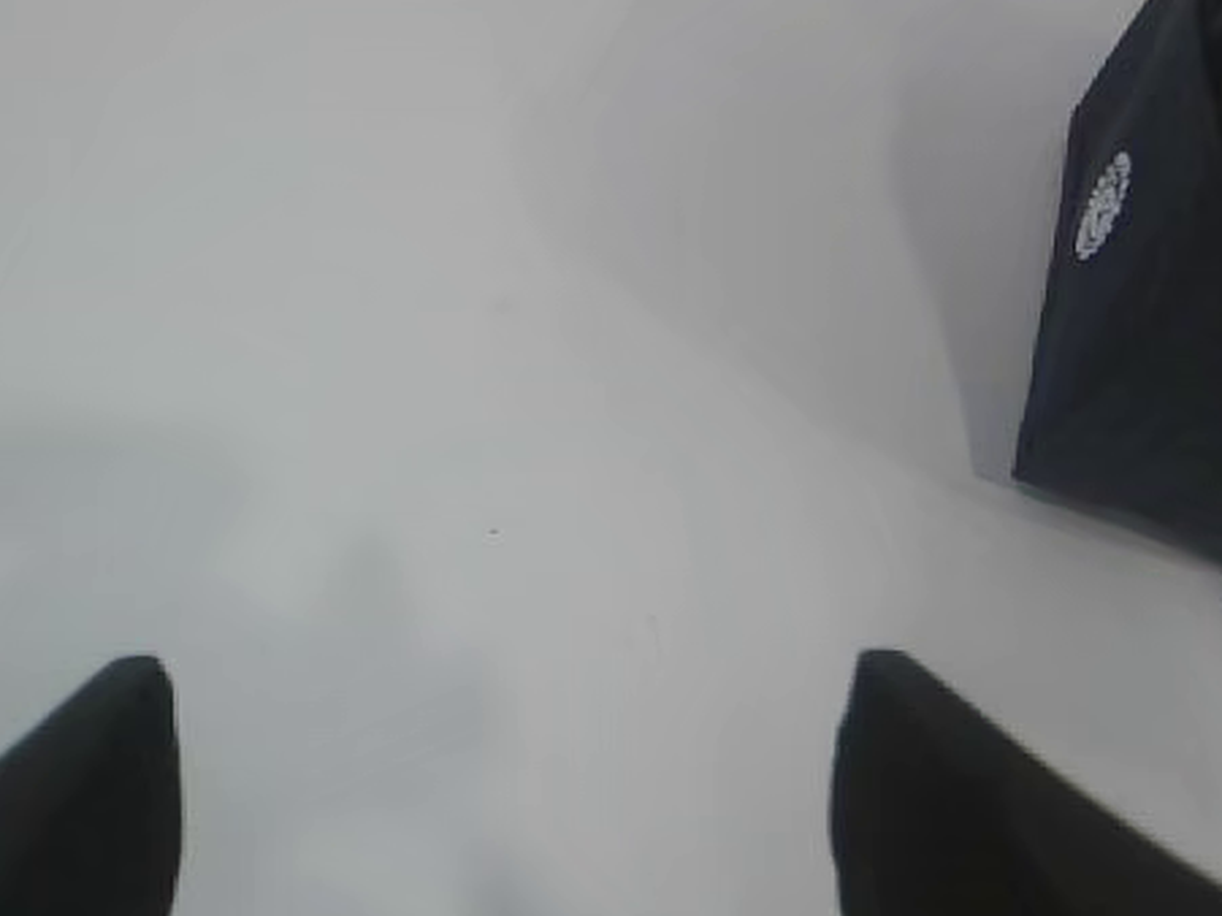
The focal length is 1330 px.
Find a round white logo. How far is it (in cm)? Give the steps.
Position in the image: (1106, 204)
Edge pixels: (1081, 259), (1127, 155)
Size in pixels = √((1127 − 1081)² + (259 − 155)²) = 114 px
Actual size ≈ 3.4 cm
Depth = focal length × actual size / size in pixels = 1330 × 3.4 / 114 = 39.7 cm
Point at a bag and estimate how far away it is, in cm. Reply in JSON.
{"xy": [1190, 375], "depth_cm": 36.8}
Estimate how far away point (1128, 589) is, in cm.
40.7
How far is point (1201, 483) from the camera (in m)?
0.39
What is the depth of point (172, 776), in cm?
11.7
